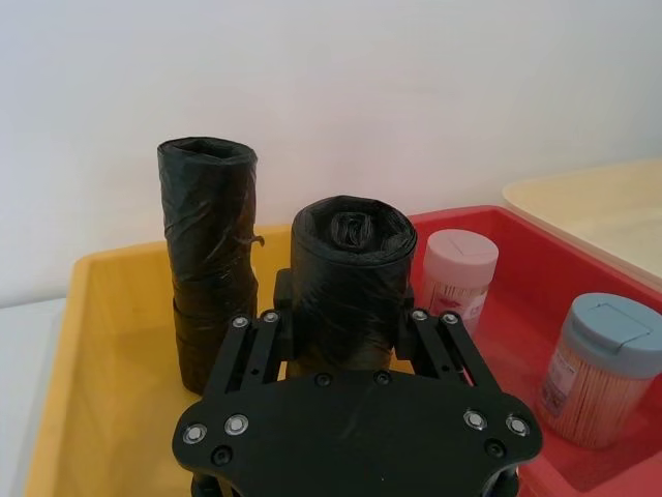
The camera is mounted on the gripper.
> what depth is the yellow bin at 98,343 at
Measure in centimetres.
27.8
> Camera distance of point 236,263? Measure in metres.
0.240
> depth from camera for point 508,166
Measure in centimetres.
52.1
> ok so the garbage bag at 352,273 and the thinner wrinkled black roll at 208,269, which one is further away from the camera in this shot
thinner wrinkled black roll
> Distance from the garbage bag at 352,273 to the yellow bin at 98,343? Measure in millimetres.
225
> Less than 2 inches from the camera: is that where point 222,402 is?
No
